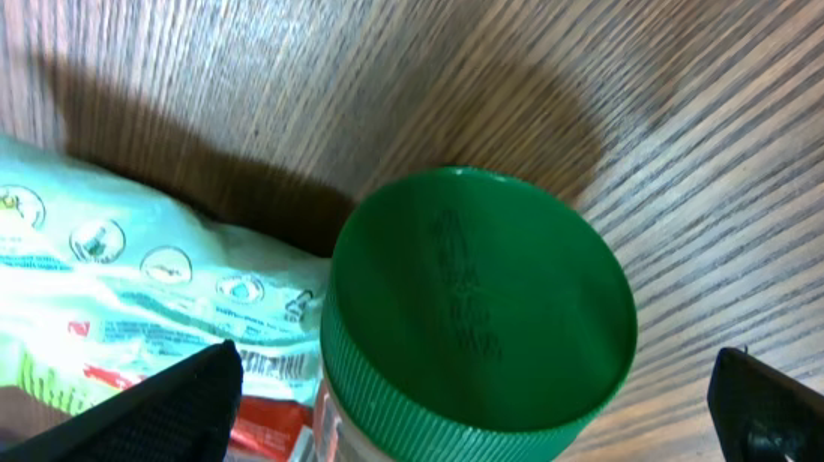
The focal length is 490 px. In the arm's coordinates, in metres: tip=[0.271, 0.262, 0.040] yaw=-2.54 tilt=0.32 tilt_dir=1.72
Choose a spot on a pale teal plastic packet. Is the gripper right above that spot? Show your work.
Pale teal plastic packet: pixel (138, 282)
Spot straight below the gripper: (474, 369)
Gap right in the image: about -0.096 m
Gap up in the image: about -0.016 m (measured in the arm's xy plane; from this camera angle, the point appears above the landing spot)
Image right, in the arm's axes = (cos(yaw), sin(yaw)) = (cos(-2.54), sin(-2.54)) = (-0.824, -0.566)
Image up, in the arm's axes = (-sin(yaw), cos(yaw)) = (0.566, -0.824)
Move = gap right * image right + gap up * image up = -0.096 * (-0.824, -0.566) + (-0.016) * (0.566, -0.824) = (0.070, 0.068) m
Goal = tip + move = (0.271, 0.262) + (0.070, 0.068) = (0.341, 0.330) m
Distance to move = sqrt(0.070^2 + 0.068^2) = 0.098 m
Lined up (within 0.02 m)? 0.098 >= 0.02, so no
